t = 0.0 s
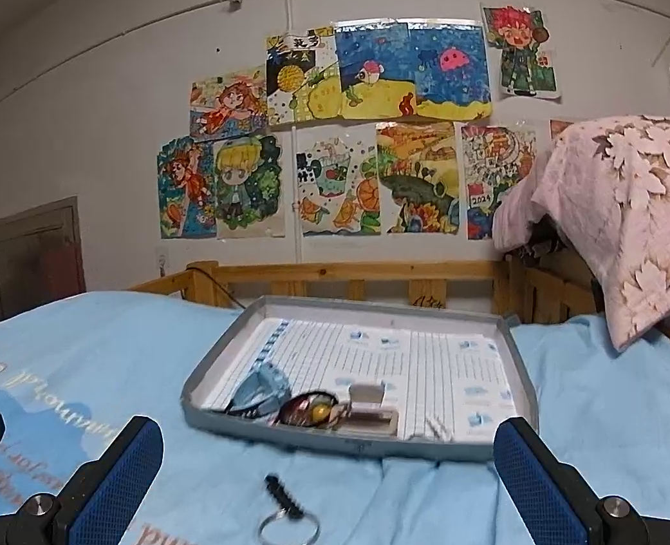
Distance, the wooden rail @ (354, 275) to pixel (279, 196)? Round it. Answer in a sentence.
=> The distance is about 0.4 m.
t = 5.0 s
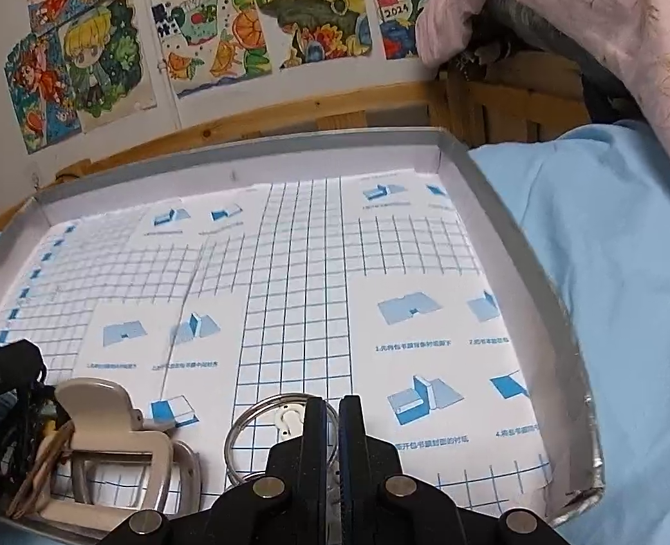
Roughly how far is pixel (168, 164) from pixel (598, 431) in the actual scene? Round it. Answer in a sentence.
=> The distance is about 0.3 m.
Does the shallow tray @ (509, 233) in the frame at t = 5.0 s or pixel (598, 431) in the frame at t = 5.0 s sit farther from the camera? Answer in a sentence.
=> The shallow tray @ (509, 233) in the frame at t = 5.0 s is deeper.
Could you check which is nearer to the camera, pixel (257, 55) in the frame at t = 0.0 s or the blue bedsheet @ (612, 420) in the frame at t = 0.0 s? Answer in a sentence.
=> The blue bedsheet @ (612, 420) in the frame at t = 0.0 s is nearer the lens.
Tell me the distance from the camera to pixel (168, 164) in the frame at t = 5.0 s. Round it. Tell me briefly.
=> 0.3 m, roughly.
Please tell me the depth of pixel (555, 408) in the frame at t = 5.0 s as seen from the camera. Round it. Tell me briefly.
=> Roughly 0.1 m from the viewpoint.
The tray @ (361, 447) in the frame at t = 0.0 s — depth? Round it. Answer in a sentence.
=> It's roughly 0.3 m from the lens.
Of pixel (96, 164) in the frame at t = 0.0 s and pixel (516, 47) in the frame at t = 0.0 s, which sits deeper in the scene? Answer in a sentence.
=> Pixel (96, 164) in the frame at t = 0.0 s lies farther out.
